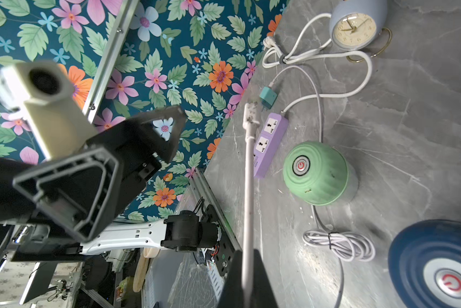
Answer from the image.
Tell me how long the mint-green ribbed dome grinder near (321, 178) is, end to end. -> roughly 0.119 m
